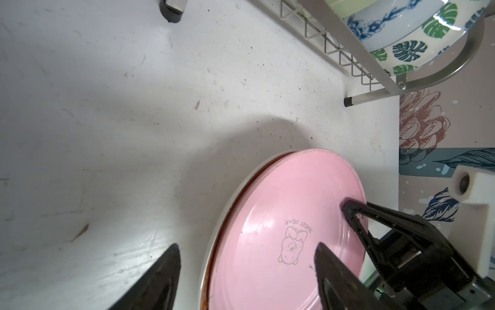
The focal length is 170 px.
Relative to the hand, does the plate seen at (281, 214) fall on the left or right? right
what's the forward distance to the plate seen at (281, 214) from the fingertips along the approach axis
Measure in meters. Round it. 0.07
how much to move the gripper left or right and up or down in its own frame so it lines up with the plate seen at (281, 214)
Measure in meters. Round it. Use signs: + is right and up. 0.04, -0.05
